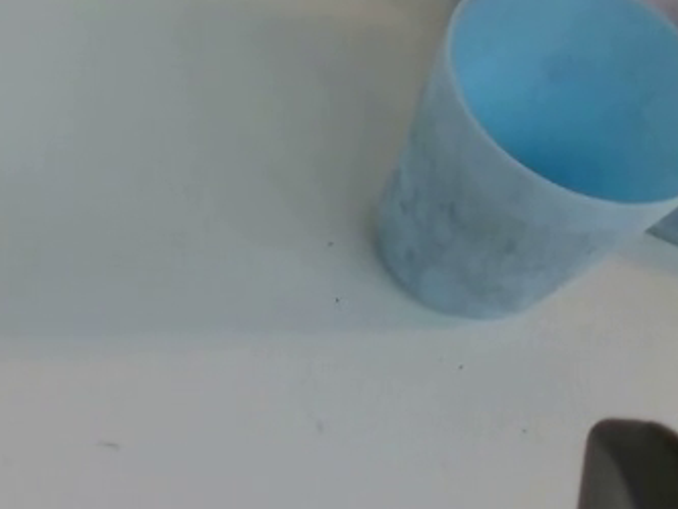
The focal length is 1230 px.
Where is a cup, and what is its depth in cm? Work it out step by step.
Pixel: (567, 123)
Edge pixels: (377, 230), (675, 31)
Span in the image = √((675 - 377)² + (230 - 31)²) = 358 px
Physical span ≈ 10.2 cm
Distance = focal length · physical span / span in the image = 1230 · 10.2 / 358 = 35.0 cm
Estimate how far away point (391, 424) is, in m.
0.361
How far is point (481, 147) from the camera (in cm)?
30.8
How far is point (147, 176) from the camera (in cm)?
39.3
